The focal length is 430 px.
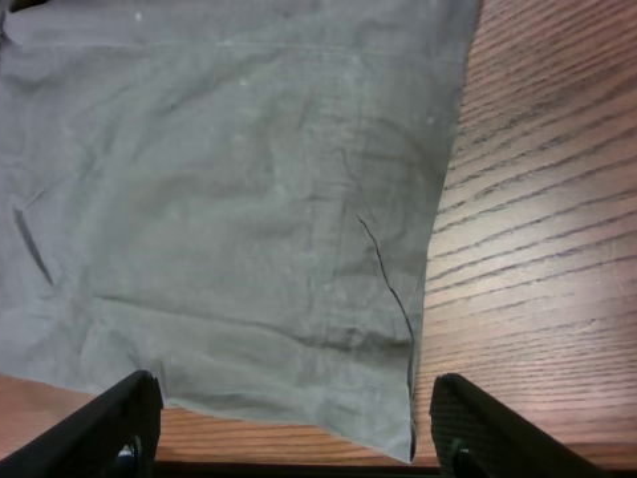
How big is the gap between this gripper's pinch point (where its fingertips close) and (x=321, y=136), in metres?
0.125

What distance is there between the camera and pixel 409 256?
0.208m

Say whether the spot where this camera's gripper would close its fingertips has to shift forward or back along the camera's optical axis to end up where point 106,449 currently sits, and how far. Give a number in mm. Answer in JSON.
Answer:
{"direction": "back", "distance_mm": 26}

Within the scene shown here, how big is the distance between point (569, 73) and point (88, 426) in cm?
17.1

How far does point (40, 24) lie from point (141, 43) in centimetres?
6.0

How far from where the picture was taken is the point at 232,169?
21.4 cm

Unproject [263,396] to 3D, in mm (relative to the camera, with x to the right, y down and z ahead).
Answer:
(-39, 110, 298)

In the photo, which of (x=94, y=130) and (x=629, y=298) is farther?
(x=94, y=130)

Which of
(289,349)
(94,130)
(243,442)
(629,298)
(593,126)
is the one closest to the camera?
(593,126)

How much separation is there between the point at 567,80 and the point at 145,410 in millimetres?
164

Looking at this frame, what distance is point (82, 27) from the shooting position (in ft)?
0.653

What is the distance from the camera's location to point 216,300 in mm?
269

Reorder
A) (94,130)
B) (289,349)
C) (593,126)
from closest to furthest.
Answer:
(593,126)
(94,130)
(289,349)

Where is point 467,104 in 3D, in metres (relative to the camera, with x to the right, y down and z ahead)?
(0.056, -0.051, 0.165)

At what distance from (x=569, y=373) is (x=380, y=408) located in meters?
0.101

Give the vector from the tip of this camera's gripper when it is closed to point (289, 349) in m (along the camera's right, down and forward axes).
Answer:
(-0.013, 0.035, 0.174)

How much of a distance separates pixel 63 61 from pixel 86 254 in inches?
5.14

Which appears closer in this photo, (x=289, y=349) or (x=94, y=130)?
(x=94, y=130)

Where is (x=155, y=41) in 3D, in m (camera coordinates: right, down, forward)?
(-0.074, -0.090, 0.191)

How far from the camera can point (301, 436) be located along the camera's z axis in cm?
31.7

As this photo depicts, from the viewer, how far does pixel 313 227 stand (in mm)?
217

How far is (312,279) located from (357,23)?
0.418ft

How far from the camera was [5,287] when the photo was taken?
347mm

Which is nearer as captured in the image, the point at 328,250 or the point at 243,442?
the point at 328,250

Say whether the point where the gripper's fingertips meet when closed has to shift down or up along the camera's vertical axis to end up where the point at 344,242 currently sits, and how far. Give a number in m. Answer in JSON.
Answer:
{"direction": "up", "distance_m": 0.033}

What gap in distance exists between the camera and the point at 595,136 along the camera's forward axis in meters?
0.158

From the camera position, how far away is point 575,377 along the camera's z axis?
0.214 m
